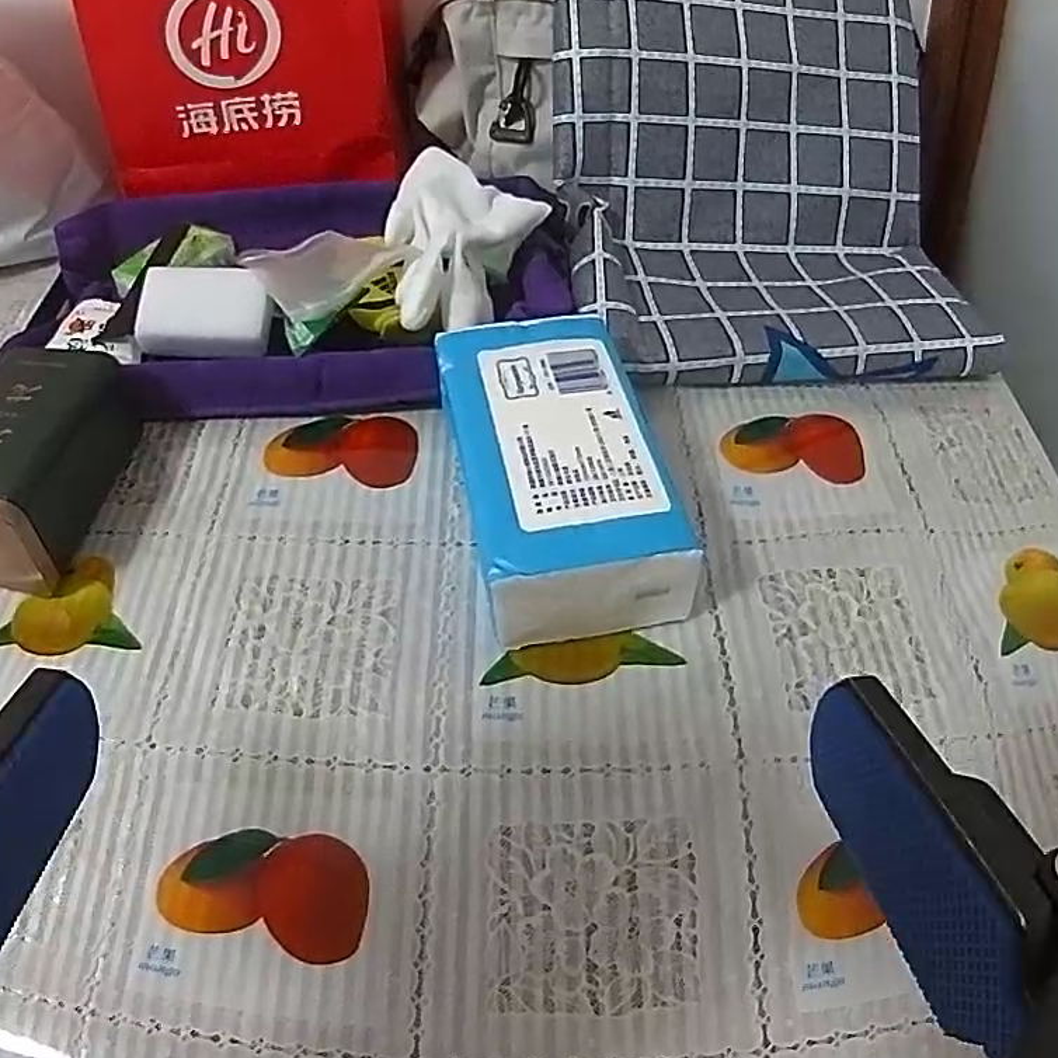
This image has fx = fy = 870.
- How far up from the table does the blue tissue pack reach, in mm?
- I'd say 61 mm.
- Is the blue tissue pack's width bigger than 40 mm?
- Yep
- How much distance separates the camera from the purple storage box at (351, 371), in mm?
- It's 465 mm away.
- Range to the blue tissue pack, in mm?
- About 343 mm.
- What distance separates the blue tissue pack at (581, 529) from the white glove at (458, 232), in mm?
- Looks like 222 mm.
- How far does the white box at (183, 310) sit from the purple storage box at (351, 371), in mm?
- Approximately 120 mm.
